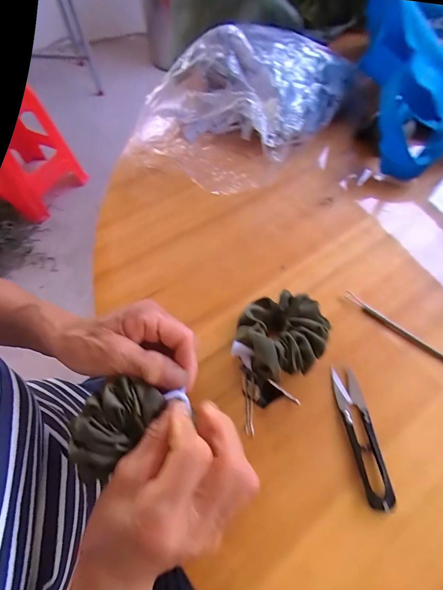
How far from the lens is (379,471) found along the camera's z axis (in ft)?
0.742

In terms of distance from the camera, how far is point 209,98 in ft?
1.289

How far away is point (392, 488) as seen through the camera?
0.721 feet

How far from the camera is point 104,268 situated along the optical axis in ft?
1.105

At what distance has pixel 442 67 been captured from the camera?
1.450 feet

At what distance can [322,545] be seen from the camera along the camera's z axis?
209mm

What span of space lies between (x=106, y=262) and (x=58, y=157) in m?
1.431

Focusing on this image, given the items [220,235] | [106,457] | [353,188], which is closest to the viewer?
[106,457]

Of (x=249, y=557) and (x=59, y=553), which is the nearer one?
(x=249, y=557)

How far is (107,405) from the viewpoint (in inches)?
7.74

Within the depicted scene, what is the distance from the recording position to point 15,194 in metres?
1.317

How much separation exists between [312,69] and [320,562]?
1.854 ft

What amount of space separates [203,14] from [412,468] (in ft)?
2.758

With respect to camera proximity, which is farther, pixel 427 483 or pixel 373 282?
pixel 373 282

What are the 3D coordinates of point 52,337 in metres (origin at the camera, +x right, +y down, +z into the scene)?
(-0.128, 0.032, 0.228)

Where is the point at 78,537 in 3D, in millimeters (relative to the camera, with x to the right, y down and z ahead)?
(-115, 196, 244)

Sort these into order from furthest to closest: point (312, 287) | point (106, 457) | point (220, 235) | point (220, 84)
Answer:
point (220, 84) → point (220, 235) → point (312, 287) → point (106, 457)

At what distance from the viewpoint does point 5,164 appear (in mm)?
1222

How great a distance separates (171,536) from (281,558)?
108mm

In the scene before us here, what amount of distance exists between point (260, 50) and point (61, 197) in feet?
4.537

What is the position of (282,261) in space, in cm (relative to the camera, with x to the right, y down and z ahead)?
(6.8, -3.7, 33.5)

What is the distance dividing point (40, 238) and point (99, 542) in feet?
4.901

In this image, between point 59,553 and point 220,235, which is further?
point 220,235
